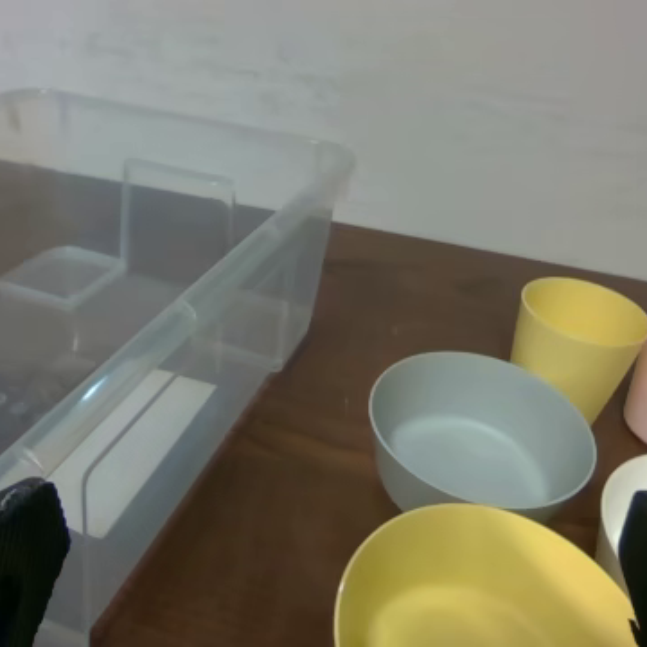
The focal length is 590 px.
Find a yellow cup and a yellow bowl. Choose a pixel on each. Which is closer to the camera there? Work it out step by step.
Yellow cup: pixel (597, 320), depth ≈ 37.4 cm
Yellow bowl: pixel (466, 577), depth ≈ 26.3 cm
Depths: 26.3 < 37.4
Closer: yellow bowl
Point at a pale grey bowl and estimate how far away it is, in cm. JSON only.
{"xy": [486, 441], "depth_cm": 35.7}
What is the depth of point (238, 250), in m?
0.253
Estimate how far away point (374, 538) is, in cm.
23.7
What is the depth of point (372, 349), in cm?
43.4
